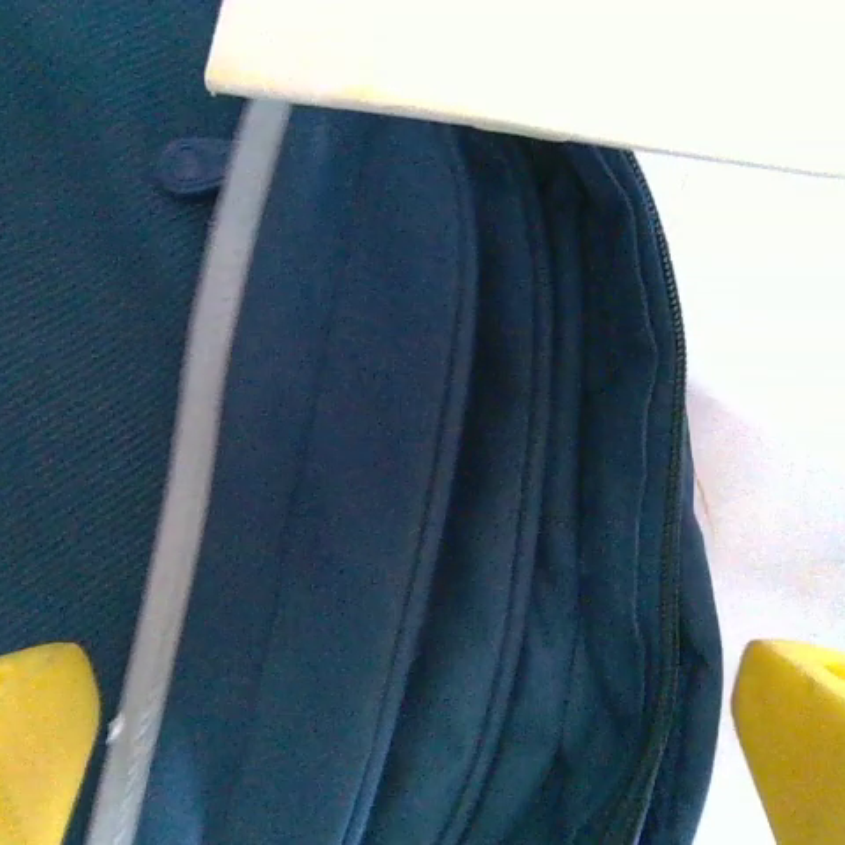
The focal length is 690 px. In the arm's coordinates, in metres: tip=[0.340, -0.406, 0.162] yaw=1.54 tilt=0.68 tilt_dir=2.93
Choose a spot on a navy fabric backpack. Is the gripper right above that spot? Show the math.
Navy fabric backpack: at (449, 638)
Spot straight below the gripper: (379, 633)
Gap right in the picture ≈ 0.019 m
Gap up in the picture ≈ -0.003 m
Picture right, in the arm's axes = (cos(yaw), sin(yaw)) = (cos(1.54), sin(1.54)) = (0.031, 1.000)
Picture up, in the arm's axes = (-sin(yaw), cos(yaw)) = (-1.000, 0.031)
Move = gap right · picture right + gap up · picture up = 0.019 · (0.031, 1.000) + (-0.003) · (-1.000, 0.031) = (0.004, 0.019) m
Goal = tip + move = (0.340, -0.406) + (0.004, 0.019) = (0.344, -0.387) m
Length of the move = √(0.004² + 0.019²) = 0.019 m
Lined up (within 0.02 m)? 0.019 < 0.02, so yes
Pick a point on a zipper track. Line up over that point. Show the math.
Zipper track: at (669, 646)
Spot straight below the gripper: (379, 633)
Gap right in the picture ≈ 0.067 m
Gap up in the picture ≈ -0.005 m
Picture right, in the arm's axes = (cos(yaw), sin(yaw)) = (cos(1.54), sin(1.54)) = (0.031, 1.000)
Picture up, in the arm's axes = (-sin(yaw), cos(yaw)) = (-1.000, 0.031)
Move = gap right · picture right + gap up · picture up = 0.067 · (0.031, 1.000) + (-0.005) · (-1.000, 0.031) = (0.007, 0.067) m
Goal = tip + move = (0.340, -0.406) + (0.007, 0.067) = (0.347, -0.339) m
Length of the move = √(0.007² + 0.067²) = 0.067 m
Lined up before the move (within 0.02 m)? 0.067 ≥ 0.02, so no
